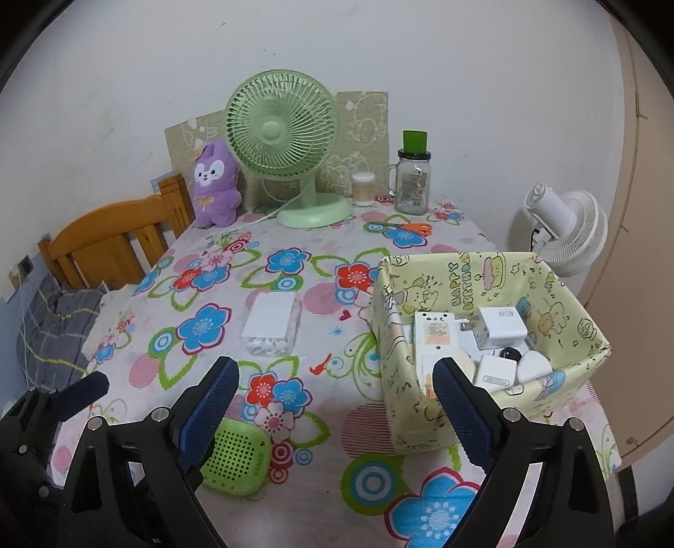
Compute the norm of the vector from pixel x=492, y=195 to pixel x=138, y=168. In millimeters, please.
1075mm
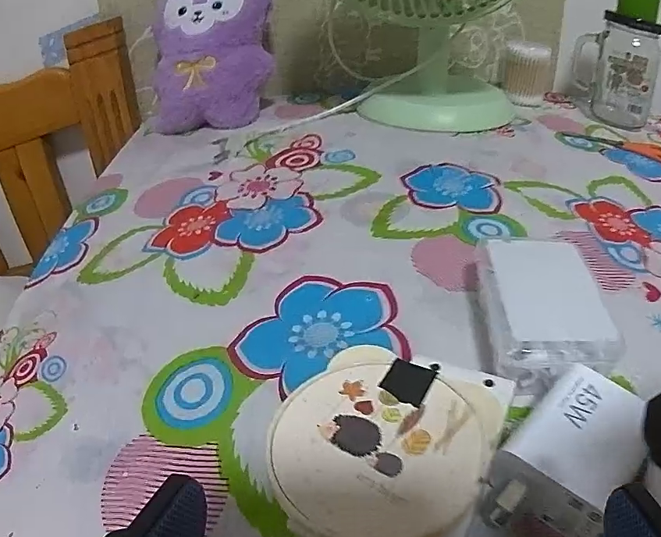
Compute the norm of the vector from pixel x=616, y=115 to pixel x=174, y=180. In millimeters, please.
478mm
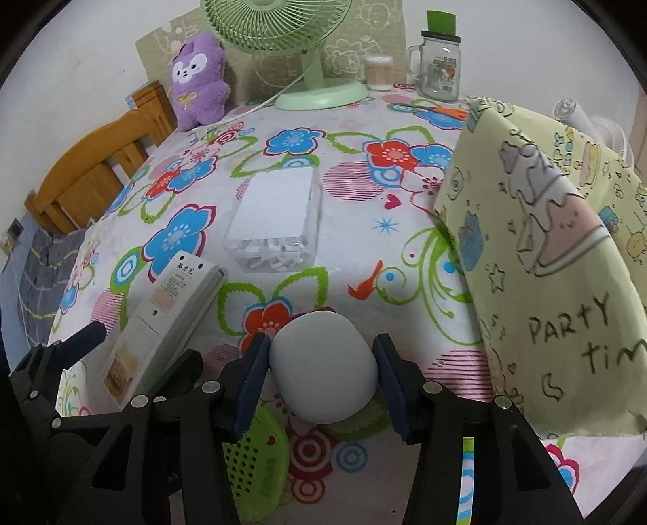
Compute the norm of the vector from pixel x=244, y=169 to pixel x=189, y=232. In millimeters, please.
96mm
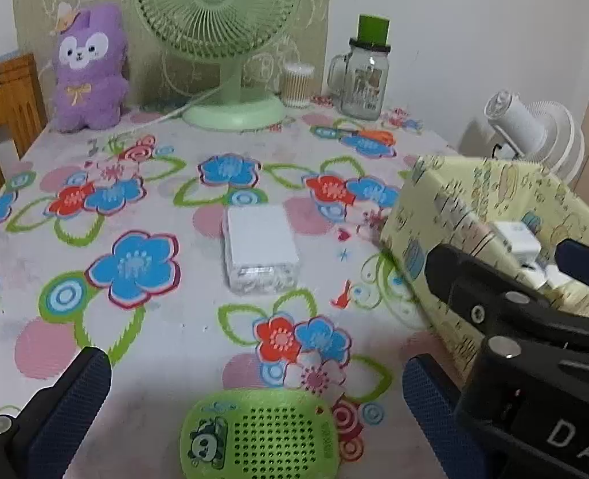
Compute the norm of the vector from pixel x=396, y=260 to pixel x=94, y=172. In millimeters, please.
367mm
